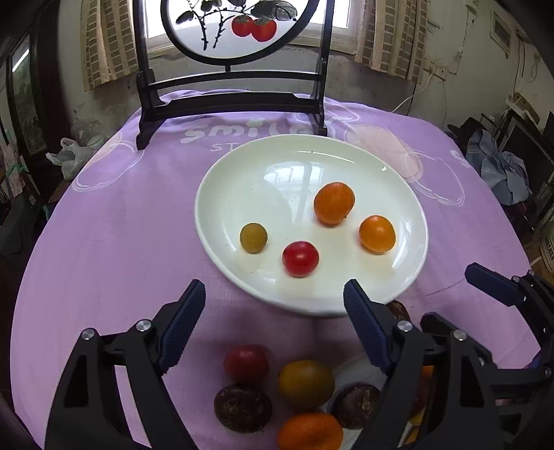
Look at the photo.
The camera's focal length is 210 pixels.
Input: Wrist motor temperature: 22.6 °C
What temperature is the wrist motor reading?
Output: The wrist motor is reading 22.6 °C.
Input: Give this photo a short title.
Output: Robot gripper over a fruit table
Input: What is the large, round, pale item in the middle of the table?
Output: A white plate
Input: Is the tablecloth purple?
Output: Yes, the tablecloth is a light purple.
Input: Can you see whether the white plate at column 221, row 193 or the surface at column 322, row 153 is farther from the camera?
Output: surface at column 322, row 153
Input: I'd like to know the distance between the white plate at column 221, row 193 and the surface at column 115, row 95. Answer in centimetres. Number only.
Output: 116.1
